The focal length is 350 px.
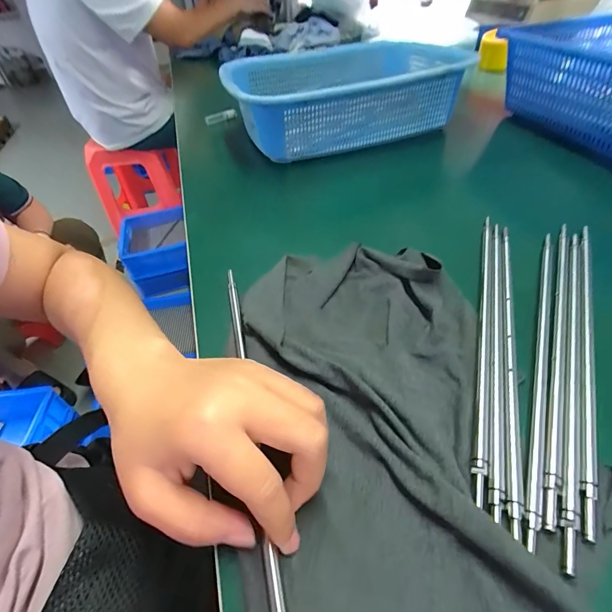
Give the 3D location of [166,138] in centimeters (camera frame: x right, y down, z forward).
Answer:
(-45.2, -54.2, 113.0)

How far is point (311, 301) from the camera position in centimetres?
27.8

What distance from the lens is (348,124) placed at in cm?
44.2

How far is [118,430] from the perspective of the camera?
0.575 ft

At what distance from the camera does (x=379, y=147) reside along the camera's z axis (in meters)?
0.50

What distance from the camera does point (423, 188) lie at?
0.61 meters

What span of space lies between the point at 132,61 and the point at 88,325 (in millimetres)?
1038

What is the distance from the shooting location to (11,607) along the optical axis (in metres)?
0.22

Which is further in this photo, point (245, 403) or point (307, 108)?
point (307, 108)

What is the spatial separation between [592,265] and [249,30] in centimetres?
82.5

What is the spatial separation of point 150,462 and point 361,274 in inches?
8.42

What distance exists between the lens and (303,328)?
262mm

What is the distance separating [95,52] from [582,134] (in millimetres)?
1089

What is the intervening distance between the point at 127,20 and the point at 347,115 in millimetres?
789

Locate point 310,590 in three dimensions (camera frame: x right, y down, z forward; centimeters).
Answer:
(0.2, 12.8, 15.7)

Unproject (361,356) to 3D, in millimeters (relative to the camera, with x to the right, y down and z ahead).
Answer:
(39, 36, 246)

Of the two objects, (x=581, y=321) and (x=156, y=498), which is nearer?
(x=156, y=498)

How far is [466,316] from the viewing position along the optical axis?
0.27 m

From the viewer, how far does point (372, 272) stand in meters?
0.30

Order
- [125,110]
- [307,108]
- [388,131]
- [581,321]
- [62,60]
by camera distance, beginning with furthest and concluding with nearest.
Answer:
1. [125,110]
2. [62,60]
3. [388,131]
4. [307,108]
5. [581,321]

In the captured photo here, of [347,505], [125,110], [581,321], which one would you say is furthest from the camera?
[125,110]

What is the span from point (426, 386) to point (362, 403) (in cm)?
4.1
